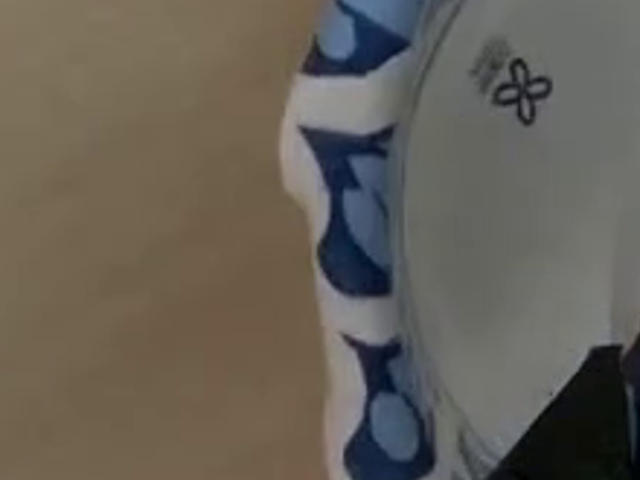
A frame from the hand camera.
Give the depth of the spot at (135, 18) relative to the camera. Roughly 15.5 centimetres
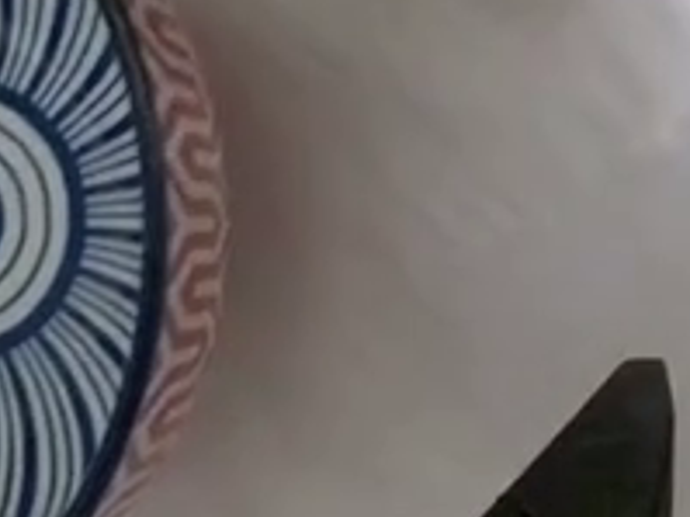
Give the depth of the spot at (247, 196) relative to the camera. Roughly 19.2 centimetres
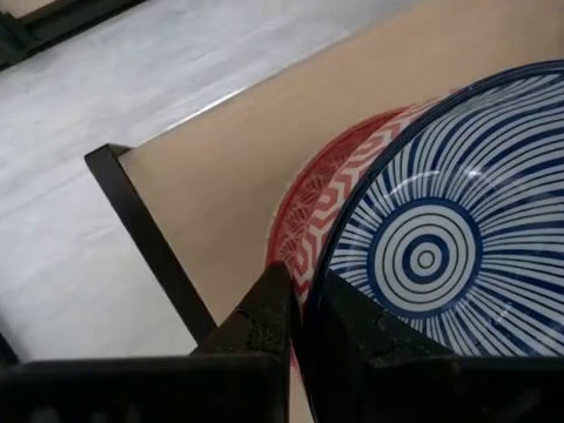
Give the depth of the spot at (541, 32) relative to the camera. Roughly 19.6 centimetres
